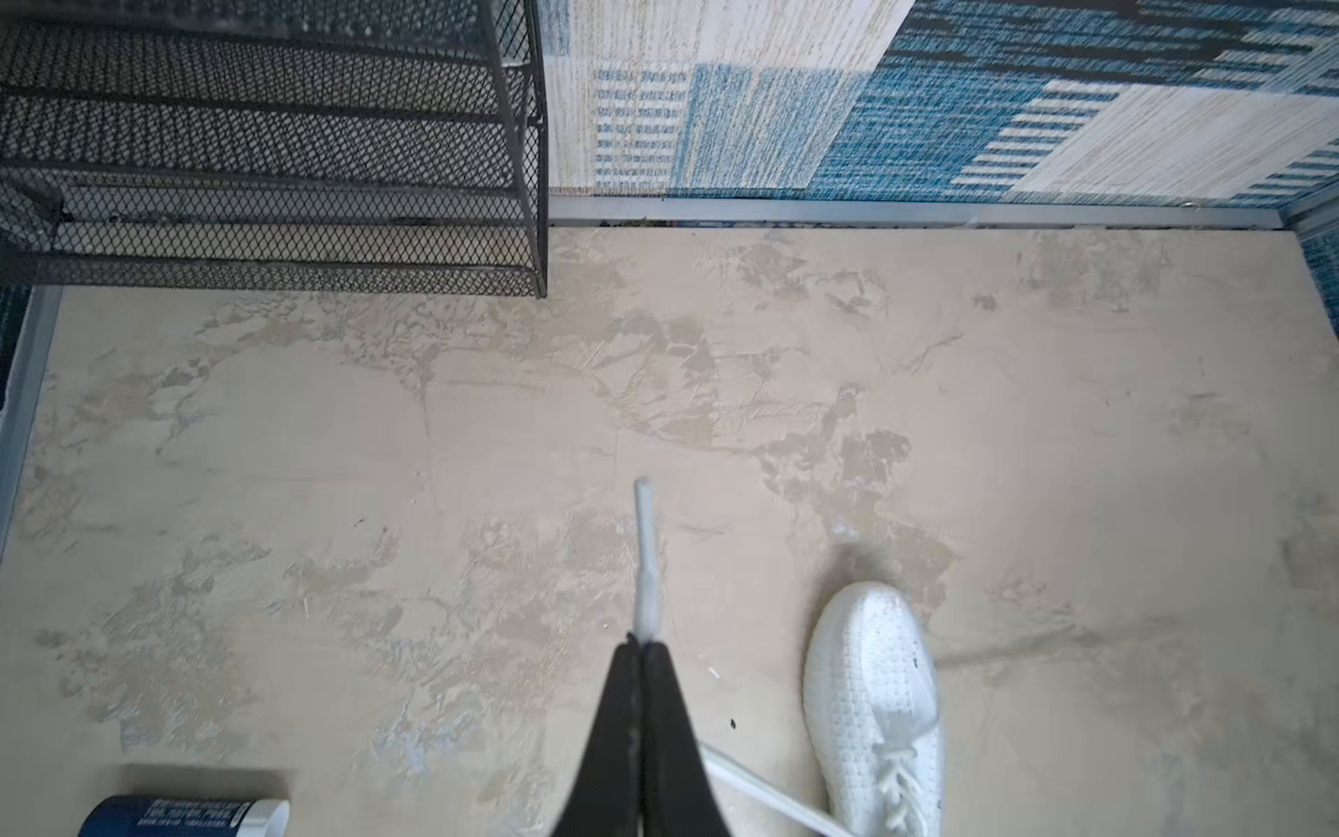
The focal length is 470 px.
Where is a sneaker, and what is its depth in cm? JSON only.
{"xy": [872, 696], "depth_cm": 30.7}
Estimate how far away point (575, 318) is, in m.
0.375
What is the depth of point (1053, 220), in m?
0.455
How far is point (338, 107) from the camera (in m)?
0.294
